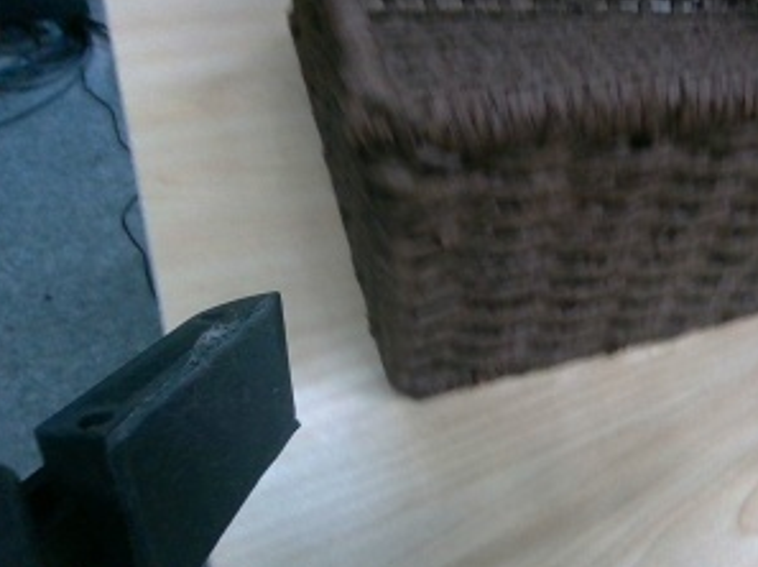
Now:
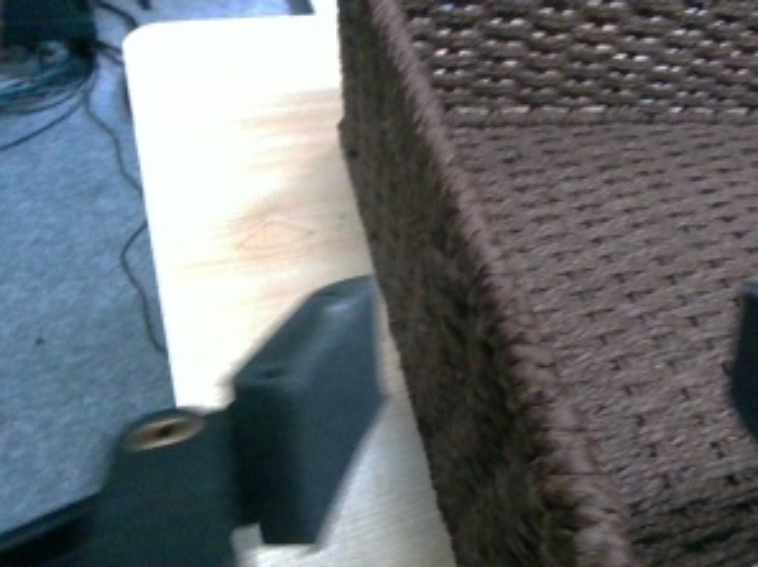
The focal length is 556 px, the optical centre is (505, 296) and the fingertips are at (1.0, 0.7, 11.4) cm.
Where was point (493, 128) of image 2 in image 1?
[429, 20]
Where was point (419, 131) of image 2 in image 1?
out of view
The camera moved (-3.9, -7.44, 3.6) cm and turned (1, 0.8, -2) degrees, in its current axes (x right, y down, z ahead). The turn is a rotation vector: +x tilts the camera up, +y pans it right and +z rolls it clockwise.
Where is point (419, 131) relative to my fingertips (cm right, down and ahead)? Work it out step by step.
Same point in image 1: out of view, so can't triangulate
Estimated depth ~ 14.0 cm
Right of the camera = (x - centre x) * depth / focal length = (419 - 505) * 14.0 / 556 = -2.2 cm
Down from the camera = (y - centre y) * depth / focal length = (131 - 296) * 14.0 / 556 = -4.2 cm
From the fingertips = (right, down, depth) - fingertips = (-2.2, -4.2, 14.0) - (1.0, 0.7, 11.4) = (-3.2, -4.9, 2.6) cm
Between the fingers? no
